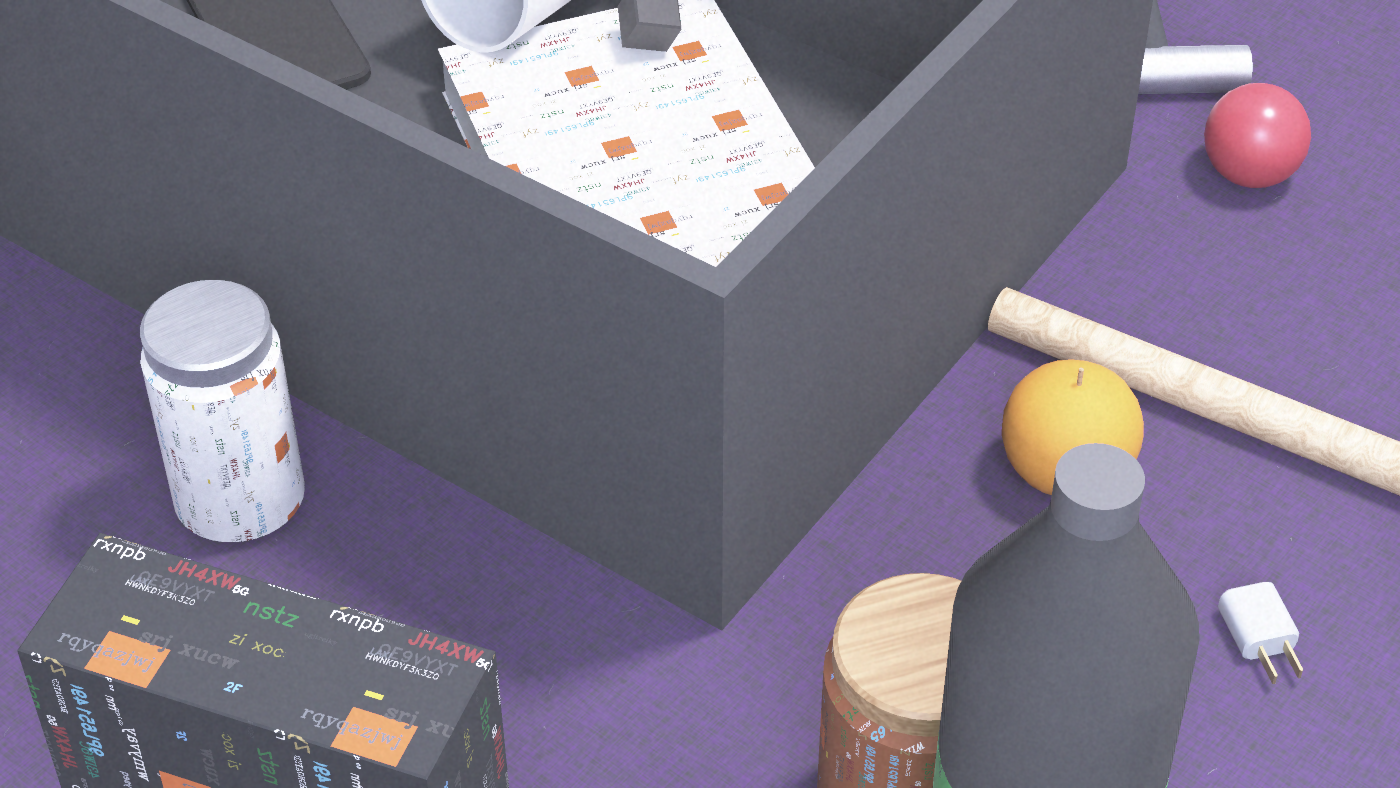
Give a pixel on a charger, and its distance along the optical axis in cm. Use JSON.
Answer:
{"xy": [1260, 625], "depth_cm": 118.3}

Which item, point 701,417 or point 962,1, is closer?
point 701,417

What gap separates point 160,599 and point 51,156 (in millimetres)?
438

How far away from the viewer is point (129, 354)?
132.9 centimetres

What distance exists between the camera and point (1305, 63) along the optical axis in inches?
58.68

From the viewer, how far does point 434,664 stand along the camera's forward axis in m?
0.92

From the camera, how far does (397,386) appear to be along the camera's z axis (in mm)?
1240

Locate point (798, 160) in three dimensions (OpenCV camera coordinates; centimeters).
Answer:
(5.3, -12.7, 137.9)

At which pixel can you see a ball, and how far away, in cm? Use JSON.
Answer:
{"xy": [1257, 135], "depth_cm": 137.5}

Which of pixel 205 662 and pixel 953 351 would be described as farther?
pixel 953 351

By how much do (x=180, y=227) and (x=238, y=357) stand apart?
0.14 meters

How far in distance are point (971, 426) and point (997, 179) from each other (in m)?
0.13

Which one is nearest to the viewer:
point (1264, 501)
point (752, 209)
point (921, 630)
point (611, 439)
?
point (921, 630)

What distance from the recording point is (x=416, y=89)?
4.828 feet

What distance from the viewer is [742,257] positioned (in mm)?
1059

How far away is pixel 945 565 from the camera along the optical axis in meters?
1.23

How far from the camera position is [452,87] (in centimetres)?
144.1

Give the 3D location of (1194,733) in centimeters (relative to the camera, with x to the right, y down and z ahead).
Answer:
(22.6, 15.5, 116.1)

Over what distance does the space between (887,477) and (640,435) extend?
17.7 cm
